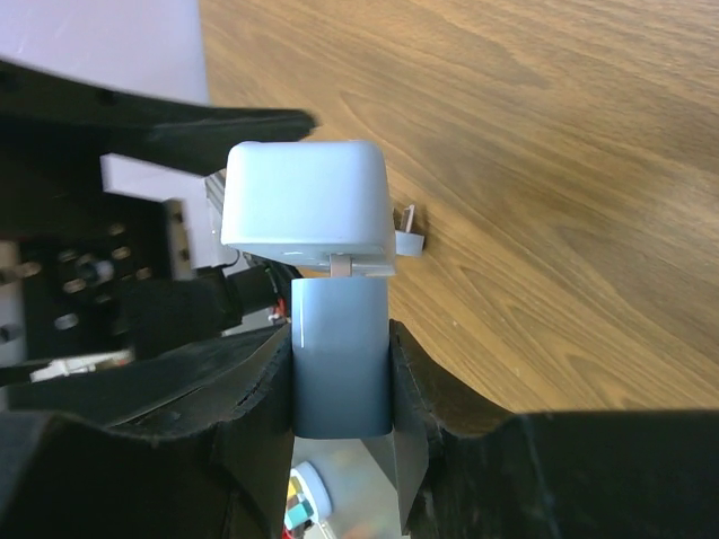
checking depth order, point (313, 210) or point (559, 104) nearer the camera?
Point (313, 210)
Compute the depth of point (321, 387) in camera coordinates. Answer in cm.
Approx. 12.0 centimeters
Depth-wise, which is further back, point (648, 45) or point (292, 192)?
Point (648, 45)
Say the depth of point (262, 265). Answer in cm.
Approx. 62.7 centimeters
how far away is point (657, 195) from the camera in this shot
Answer in cm.
Approx. 19.0 centimeters
How far is point (648, 45) to point (321, 387)? Answer in cm.
Approx. 18.3 centimeters
